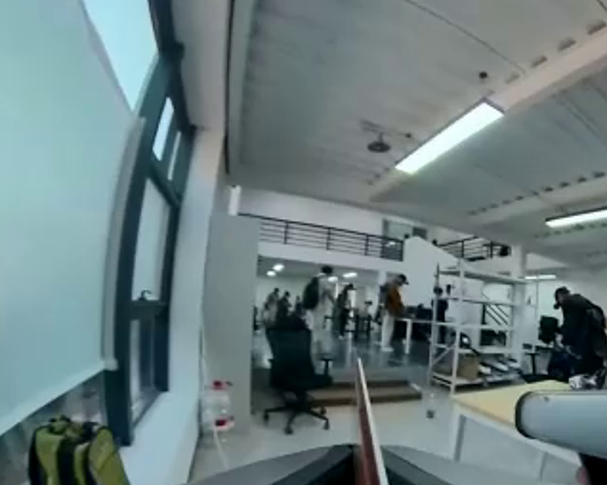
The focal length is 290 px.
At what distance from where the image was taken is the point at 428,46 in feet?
5.511

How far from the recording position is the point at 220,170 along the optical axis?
2852mm

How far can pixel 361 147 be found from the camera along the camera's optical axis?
3080mm

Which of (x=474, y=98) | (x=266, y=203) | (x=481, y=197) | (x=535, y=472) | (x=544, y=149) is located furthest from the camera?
(x=266, y=203)

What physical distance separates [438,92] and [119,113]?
6.905 ft

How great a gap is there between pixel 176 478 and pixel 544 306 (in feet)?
18.521

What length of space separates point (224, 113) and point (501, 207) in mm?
3794

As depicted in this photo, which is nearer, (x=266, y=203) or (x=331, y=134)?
(x=331, y=134)

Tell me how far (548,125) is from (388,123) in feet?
4.713

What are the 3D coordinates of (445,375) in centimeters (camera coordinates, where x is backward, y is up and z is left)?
(-364.7, -194.6, -211.1)

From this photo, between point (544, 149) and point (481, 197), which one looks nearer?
point (544, 149)

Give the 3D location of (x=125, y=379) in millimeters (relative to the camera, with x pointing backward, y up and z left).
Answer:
(-1238, -622, 905)

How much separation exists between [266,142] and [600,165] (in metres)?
3.606

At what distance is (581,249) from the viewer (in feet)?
11.896

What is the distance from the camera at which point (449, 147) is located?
2.147m

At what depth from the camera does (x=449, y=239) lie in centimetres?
513.8

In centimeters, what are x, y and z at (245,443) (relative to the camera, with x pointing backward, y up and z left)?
(-190.6, -152.9, 50.9)

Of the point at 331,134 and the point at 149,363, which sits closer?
the point at 149,363

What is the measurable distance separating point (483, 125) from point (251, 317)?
2.275m

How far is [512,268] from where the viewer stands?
4.073 metres

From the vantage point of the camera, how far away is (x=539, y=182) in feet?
9.381

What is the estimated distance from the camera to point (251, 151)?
11.325 feet

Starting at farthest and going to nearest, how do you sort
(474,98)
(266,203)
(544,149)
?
(266,203) → (544,149) → (474,98)
